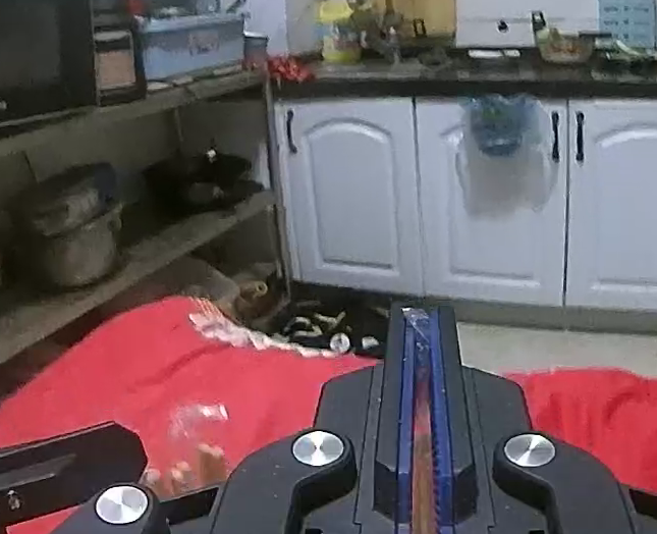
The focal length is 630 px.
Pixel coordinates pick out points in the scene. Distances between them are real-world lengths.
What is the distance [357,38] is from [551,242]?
101.1cm

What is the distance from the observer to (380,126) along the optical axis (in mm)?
1679

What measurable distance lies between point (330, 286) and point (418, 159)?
52.5 cm

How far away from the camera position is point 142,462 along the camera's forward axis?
6.32 inches

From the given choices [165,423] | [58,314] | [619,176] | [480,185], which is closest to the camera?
[165,423]

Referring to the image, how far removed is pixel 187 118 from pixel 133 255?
67.6 cm

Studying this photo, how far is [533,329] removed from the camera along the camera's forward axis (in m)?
1.74

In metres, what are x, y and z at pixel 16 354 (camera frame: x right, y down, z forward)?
(-0.643, 0.197, 1.171)

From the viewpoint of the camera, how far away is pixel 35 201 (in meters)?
1.22

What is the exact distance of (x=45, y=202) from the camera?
1206 mm

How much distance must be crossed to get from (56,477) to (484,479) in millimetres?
109

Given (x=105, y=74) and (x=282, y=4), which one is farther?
(x=282, y=4)

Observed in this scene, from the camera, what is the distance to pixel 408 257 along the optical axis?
1.82 metres

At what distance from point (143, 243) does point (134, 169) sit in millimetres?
437

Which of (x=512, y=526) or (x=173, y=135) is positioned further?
(x=173, y=135)

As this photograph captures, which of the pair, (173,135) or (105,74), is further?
(173,135)

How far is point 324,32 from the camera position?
2.16m

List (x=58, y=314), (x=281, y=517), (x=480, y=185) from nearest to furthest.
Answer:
(x=281, y=517) → (x=58, y=314) → (x=480, y=185)

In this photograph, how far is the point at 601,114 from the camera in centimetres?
140.9

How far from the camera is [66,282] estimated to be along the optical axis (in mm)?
1231

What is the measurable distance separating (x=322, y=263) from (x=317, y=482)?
1870 mm

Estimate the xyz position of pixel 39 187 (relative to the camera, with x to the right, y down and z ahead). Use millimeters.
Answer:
(-660, -157, 1305)

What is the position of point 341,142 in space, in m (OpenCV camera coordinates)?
(0.035, -0.351, 1.748)
